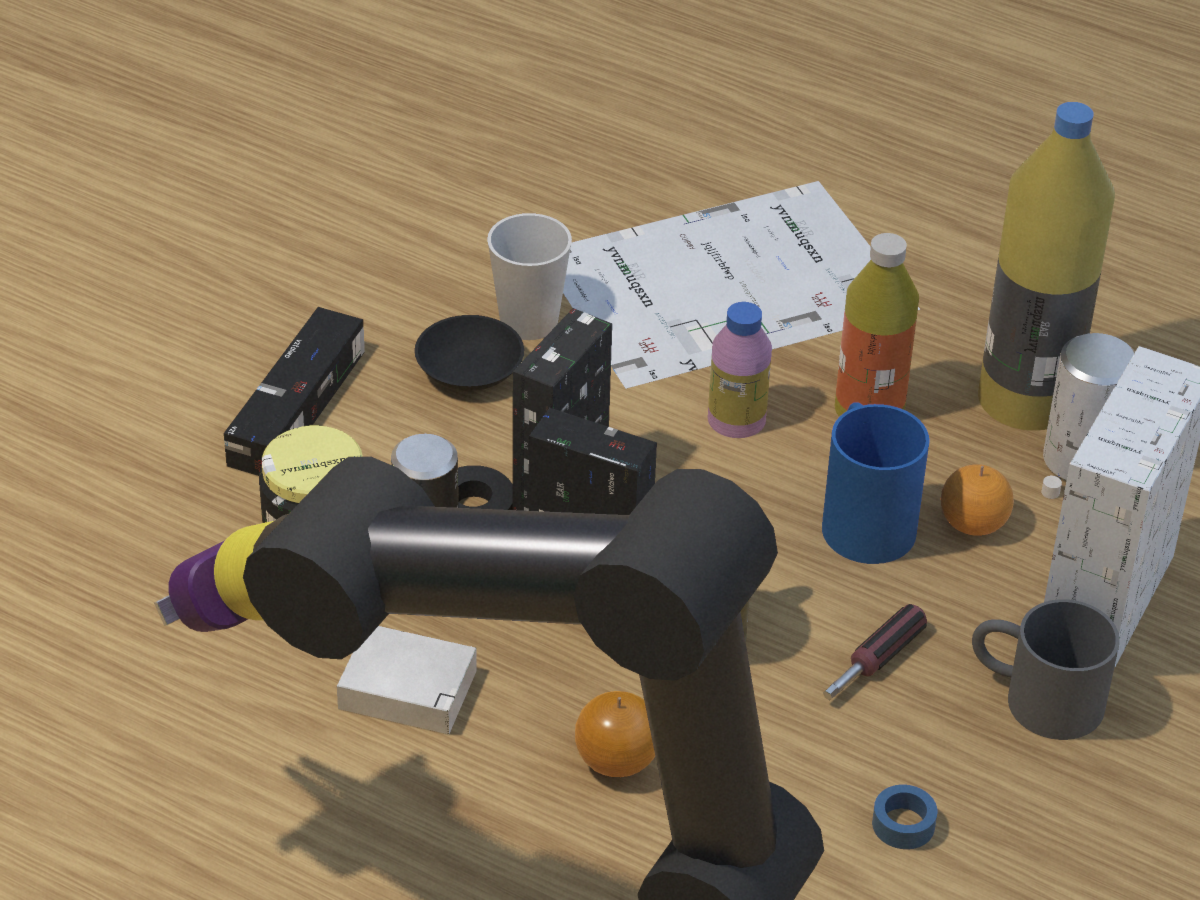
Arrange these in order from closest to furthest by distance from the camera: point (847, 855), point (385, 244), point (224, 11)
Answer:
1. point (847, 855)
2. point (385, 244)
3. point (224, 11)

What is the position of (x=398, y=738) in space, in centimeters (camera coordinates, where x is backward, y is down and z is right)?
(-218.5, 22.5, -15.7)

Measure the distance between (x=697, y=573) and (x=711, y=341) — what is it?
2.823 feet

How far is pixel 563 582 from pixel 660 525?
0.073 metres

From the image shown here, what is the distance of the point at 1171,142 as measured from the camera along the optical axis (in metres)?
2.786

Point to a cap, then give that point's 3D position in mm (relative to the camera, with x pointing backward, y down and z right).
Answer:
[1051, 487], at (-2394, 32, 386)

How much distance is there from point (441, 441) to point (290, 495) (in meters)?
0.130

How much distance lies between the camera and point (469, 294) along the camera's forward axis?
258.7cm

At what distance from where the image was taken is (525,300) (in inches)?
98.49

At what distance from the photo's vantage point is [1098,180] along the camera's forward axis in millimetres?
2311

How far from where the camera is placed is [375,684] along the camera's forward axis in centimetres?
218.9

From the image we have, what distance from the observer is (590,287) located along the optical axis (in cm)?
259.8

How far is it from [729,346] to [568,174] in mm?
403

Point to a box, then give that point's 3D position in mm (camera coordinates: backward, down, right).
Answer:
[408, 679], at (-2193, 180, -150)

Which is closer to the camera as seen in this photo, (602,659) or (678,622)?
(678,622)

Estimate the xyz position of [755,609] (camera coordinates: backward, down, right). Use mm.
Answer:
(-2297, 131, 127)

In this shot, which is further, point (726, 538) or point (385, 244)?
point (385, 244)

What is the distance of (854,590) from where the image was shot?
91.17 inches

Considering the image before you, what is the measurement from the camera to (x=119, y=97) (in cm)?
280.2
